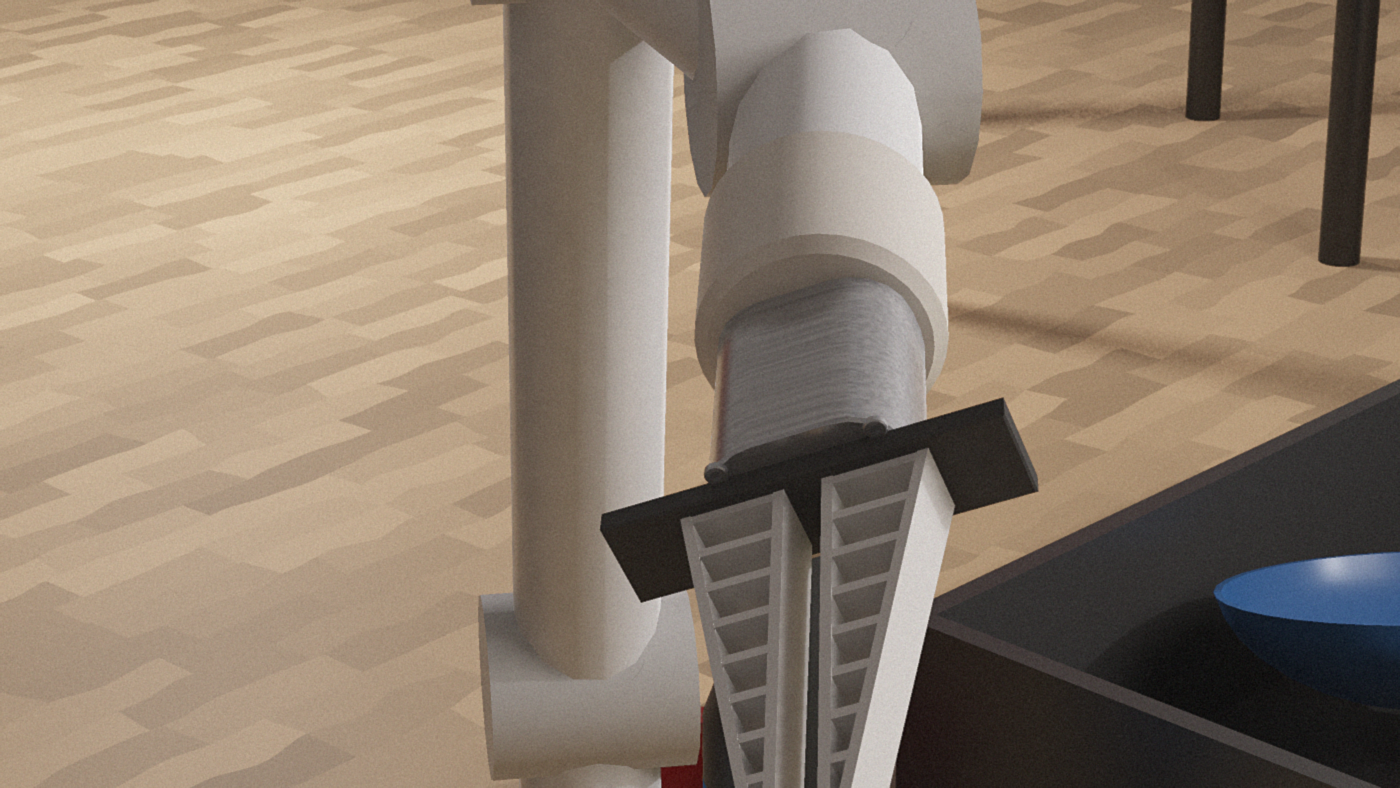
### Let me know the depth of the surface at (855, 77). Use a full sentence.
The camera's distance to the surface at (855, 77) comes out to 63.1 cm.

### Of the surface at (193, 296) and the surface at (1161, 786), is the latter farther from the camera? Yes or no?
No.

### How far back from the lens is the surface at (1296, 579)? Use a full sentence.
The camera's distance to the surface at (1296, 579) comes out to 115.4 cm.

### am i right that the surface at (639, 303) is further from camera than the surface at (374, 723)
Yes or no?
No.

